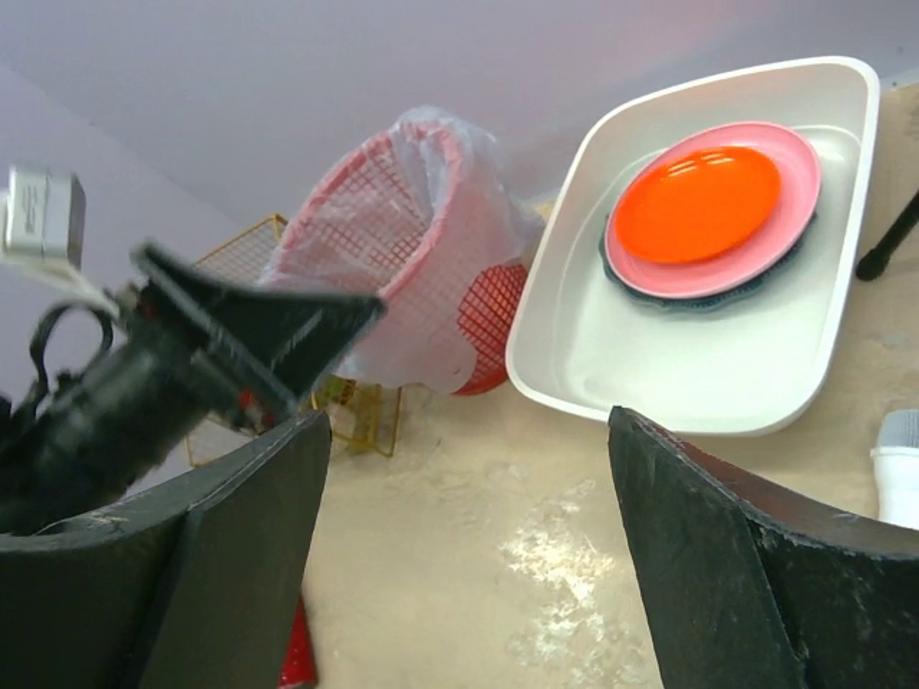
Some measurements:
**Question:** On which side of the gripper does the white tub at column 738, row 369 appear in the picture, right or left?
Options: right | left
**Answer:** right

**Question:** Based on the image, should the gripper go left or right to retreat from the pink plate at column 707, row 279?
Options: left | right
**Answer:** left

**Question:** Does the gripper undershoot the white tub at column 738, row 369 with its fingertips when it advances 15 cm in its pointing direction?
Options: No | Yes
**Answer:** Yes

